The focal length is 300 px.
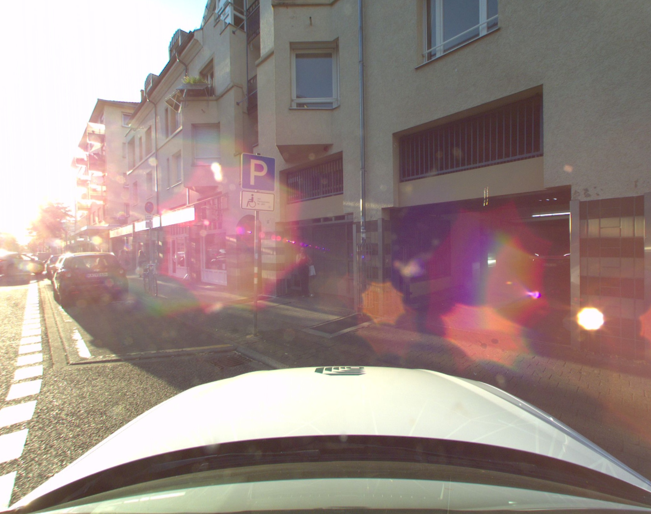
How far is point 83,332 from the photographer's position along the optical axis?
618 centimetres

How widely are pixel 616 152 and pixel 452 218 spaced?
5764 millimetres

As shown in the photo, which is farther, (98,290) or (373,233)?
(98,290)

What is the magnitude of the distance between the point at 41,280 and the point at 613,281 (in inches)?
994

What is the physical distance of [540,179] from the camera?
4386 millimetres

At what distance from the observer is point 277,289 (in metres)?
9.44

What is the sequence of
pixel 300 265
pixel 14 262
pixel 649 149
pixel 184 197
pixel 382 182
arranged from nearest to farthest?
pixel 649 149 → pixel 382 182 → pixel 300 265 → pixel 184 197 → pixel 14 262

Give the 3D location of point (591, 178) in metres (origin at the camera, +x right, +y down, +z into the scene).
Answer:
(3.58, -1.04, 3.92)

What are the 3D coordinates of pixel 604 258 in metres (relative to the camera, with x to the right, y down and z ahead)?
(3.67, 0.02, 3.83)

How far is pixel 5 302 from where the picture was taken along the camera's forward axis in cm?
1002

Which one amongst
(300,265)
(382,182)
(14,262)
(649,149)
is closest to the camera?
(649,149)

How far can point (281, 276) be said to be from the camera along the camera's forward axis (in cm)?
951

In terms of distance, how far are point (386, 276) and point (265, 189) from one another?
3.15 meters

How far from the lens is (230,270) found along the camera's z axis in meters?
11.5

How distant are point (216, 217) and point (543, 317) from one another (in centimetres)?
1107

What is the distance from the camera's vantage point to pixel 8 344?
17.9ft

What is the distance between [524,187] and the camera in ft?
15.2

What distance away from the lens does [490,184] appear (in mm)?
4992

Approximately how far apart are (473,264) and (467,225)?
1.28 meters

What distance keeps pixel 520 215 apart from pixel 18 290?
69.4ft

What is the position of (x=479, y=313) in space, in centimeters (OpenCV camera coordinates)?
(329, 119, 632)

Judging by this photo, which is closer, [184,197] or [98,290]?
[98,290]
